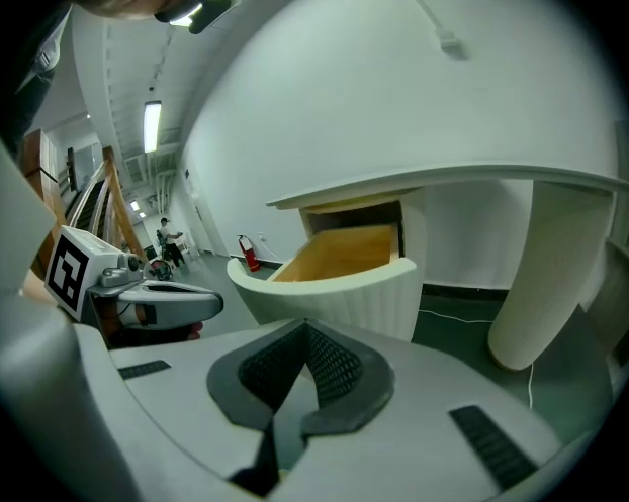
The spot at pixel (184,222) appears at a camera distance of 3.69 m.
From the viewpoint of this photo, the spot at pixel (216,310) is 0.14 m away.
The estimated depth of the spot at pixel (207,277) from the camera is 2.04 m.
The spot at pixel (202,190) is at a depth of 1.96 m.
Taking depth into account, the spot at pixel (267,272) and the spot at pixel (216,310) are 1.61 m apart.
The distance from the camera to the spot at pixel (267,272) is 1.68 m.
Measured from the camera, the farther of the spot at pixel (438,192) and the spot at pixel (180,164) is the spot at pixel (180,164).
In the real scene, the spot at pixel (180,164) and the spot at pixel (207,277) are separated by 2.32 m, point to point.
